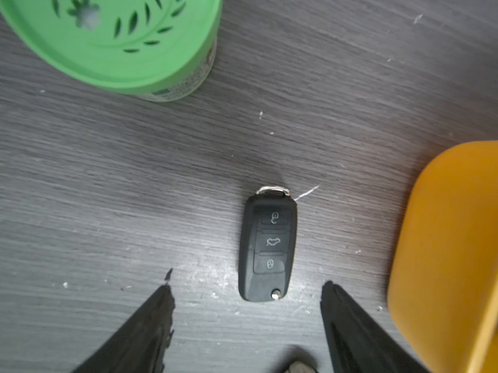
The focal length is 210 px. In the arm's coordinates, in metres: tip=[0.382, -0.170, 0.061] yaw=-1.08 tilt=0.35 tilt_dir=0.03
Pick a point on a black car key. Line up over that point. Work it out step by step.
Black car key: pixel (268, 237)
Where the gripper would land: (235, 256)
Error right in the image ≈ 0.019 m
Error up in the image ≈ 0.014 m
Image right, in the arm's axes = (cos(yaw), sin(yaw)) = (cos(-1.08), sin(-1.08)) = (0.471, -0.882)
Image up, in the arm's axes = (-sin(yaw), cos(yaw)) = (0.882, 0.471)
Move = error right × image right + error up × image up = 0.019 × (0.471, -0.882) + 0.014 × (0.882, 0.471) = (0.021, -0.010) m
Target = tip + move = (0.382, -0.170) + (0.021, -0.010) = (0.403, -0.180) m
Distance to move = √(0.021² + (-0.010)²) = 0.023 m
Lined up to begin with (within 0.02 m)? 0.023 ≥ 0.02, so no
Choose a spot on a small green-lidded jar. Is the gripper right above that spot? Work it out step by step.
Small green-lidded jar: pixel (135, 47)
Where the gripper would land: (235, 256)
Error right in the image ≈ -0.037 m
Error up in the image ≈ 0.094 m
Image right, in the arm's axes = (cos(yaw), sin(yaw)) = (cos(-1.08), sin(-1.08)) = (0.471, -0.882)
Image up, in the arm's axes = (-sin(yaw), cos(yaw)) = (0.882, 0.471)
Move = error right × image right + error up × image up = -0.037 × (0.471, -0.882) + 0.094 × (0.882, 0.471) = (0.065, 0.077) m
Target = tip + move = (0.382, -0.170) + (0.065, 0.077) = (0.447, -0.093) m
Distance to move = √(0.065² + 0.077²) = 0.101 m
Lined up (within 0.02 m)? 0.101 ≥ 0.02, so no
